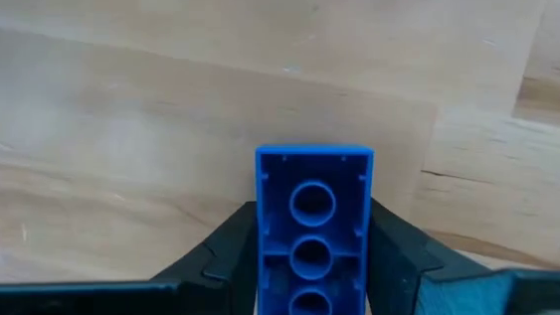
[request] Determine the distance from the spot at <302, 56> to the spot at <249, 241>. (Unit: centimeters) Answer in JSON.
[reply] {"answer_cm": 5.6}
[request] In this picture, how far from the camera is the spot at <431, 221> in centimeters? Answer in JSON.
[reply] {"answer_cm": 10.0}
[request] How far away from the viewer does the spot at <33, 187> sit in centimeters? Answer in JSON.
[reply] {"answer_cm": 11.3}
